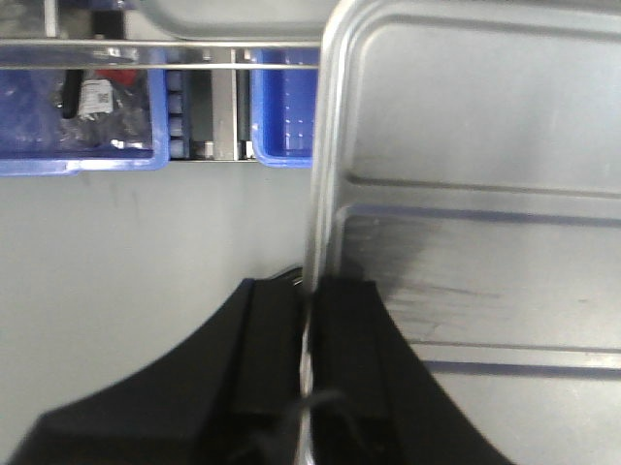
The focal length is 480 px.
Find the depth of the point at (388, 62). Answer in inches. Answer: I'd say 4.4 in.
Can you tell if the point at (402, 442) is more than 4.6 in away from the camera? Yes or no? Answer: no
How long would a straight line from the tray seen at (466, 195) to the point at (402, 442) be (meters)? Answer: Best guess: 0.073 m.
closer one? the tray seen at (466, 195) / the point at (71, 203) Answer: It looks like the tray seen at (466, 195) is nearer.
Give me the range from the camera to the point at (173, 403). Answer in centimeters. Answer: Maybe 6.2 cm.
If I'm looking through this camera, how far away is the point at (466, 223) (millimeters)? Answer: Estimated at 122 mm.
